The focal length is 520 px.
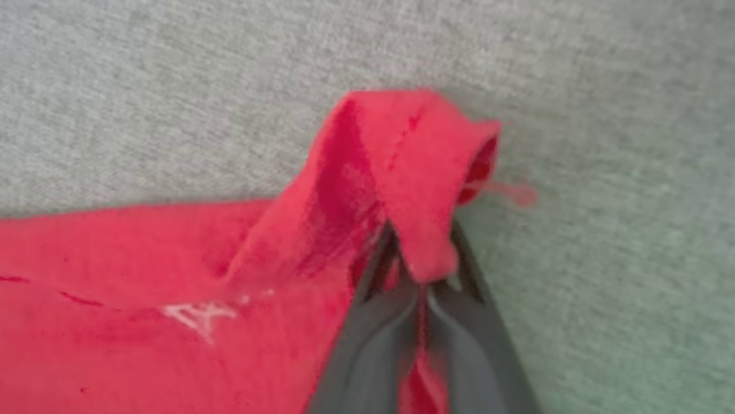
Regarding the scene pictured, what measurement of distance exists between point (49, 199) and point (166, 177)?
0.110 feet

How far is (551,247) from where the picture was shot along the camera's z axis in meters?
0.092

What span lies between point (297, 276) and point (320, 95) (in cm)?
3.7

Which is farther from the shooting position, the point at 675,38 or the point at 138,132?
the point at 138,132

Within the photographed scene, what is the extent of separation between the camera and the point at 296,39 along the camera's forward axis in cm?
10.3

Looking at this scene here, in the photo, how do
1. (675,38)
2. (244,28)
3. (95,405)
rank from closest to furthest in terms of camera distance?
(675,38), (244,28), (95,405)

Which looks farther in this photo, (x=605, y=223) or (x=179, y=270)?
(x=179, y=270)

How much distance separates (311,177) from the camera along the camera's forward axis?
0.100 m

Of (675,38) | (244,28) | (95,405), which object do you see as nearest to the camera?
(675,38)

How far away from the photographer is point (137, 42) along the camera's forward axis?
4.49 inches

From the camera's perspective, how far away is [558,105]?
0.089 m

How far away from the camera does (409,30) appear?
0.315 feet

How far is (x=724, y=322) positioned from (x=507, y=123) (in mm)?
52

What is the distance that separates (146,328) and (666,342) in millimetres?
110

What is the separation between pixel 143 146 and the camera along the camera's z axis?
116 millimetres

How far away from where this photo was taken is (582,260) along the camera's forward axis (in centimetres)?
9.0

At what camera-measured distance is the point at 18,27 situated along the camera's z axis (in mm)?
124

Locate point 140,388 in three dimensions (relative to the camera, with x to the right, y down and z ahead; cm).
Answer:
(-5.3, 4.3, 12.5)

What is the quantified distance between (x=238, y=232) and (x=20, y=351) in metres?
0.072

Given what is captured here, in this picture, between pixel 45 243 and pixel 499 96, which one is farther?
pixel 45 243

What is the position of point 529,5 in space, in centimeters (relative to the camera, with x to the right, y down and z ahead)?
(2.9, -3.7, 9.0)

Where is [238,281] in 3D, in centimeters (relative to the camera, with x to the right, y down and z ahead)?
(-2.7, 1.6, 11.0)
